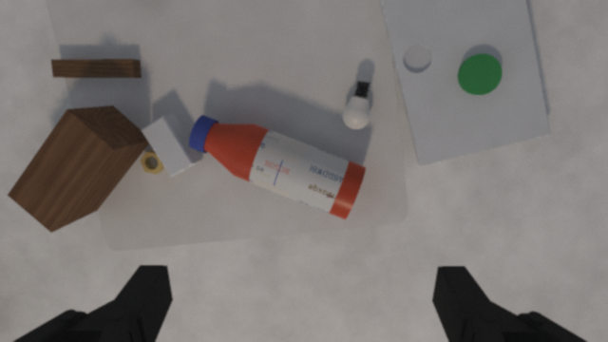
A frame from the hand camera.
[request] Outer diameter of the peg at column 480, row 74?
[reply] 31 mm
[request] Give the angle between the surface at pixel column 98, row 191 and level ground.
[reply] 90°
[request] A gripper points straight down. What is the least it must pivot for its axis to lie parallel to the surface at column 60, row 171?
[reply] 90°
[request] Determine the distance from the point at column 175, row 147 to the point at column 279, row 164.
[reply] 99 mm
